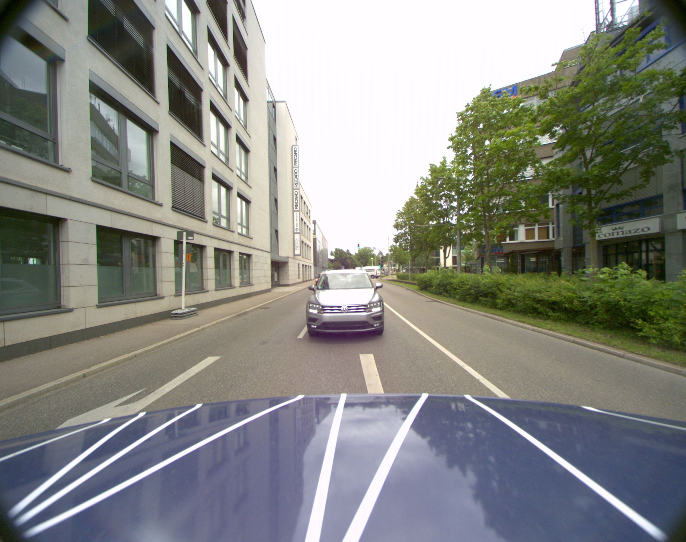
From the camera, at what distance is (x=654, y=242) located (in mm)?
14325

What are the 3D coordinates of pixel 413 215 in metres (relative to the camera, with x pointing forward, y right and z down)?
(32.76, 9.45, -7.97)

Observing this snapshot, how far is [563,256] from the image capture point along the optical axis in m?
18.5

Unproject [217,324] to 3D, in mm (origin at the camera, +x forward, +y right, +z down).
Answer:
(8091, -4249, 1714)

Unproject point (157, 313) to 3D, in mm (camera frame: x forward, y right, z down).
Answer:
(7834, -6087, 1304)

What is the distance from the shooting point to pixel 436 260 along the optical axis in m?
69.0

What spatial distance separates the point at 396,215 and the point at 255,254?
98.7 ft

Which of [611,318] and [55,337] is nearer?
[55,337]

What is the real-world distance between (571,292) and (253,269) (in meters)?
15.5

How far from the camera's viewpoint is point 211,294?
1107 centimetres

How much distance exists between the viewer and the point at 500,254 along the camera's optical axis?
2666cm

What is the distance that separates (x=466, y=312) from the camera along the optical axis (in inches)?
379

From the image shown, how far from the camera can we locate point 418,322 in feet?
26.1

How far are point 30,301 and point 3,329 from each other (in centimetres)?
75

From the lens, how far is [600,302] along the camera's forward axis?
5.24 m

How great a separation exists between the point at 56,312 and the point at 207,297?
5470 mm

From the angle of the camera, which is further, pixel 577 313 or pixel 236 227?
pixel 236 227

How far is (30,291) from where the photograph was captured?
487cm

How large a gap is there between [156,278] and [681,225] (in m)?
21.7

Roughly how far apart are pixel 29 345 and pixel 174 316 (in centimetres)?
345

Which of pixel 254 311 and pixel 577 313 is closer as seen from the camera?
pixel 577 313

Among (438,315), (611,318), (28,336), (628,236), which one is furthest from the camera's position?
(628,236)

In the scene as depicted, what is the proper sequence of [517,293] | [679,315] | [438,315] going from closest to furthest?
1. [679,315]
2. [517,293]
3. [438,315]
